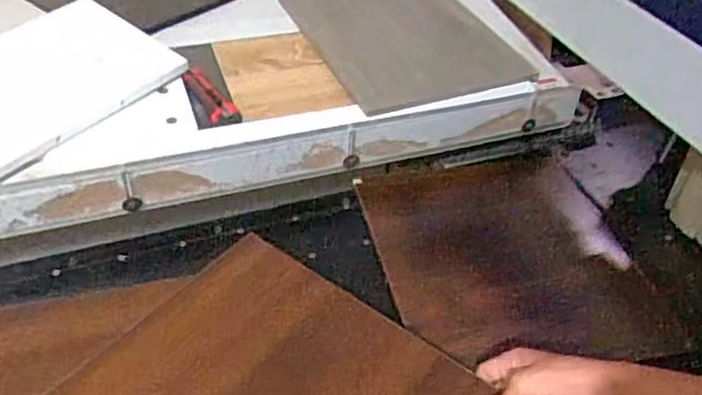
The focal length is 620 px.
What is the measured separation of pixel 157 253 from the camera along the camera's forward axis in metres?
0.837

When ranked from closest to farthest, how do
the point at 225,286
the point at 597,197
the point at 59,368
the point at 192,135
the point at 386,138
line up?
the point at 59,368 < the point at 225,286 < the point at 192,135 < the point at 386,138 < the point at 597,197

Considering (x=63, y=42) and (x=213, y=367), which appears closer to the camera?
(x=213, y=367)

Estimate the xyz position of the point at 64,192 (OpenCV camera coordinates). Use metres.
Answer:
(-0.340, -0.006, 0.741)

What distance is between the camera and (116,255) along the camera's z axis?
2.699ft

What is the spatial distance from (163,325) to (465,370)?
12.74 inches

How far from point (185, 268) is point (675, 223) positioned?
70.7 centimetres

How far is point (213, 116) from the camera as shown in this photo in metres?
0.844

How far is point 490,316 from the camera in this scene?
2.604 feet

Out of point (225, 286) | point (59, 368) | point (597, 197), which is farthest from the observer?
point (597, 197)

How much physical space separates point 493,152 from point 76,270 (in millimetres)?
672

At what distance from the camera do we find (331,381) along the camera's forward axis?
65.2 centimetres

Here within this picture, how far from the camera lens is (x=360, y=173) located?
3.110ft

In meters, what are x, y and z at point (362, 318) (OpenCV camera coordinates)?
(0.012, 0.135, 0.701)

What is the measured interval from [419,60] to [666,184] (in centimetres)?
44.7

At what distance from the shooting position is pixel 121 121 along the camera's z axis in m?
0.802

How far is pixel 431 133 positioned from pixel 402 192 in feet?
0.352

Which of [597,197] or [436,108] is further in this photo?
[597,197]

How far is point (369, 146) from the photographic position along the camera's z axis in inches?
34.93

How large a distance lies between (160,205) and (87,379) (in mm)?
251

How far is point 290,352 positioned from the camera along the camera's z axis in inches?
26.41

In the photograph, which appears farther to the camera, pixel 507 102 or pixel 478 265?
pixel 507 102

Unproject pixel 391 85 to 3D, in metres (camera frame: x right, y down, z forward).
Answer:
(0.064, -0.177, 0.992)
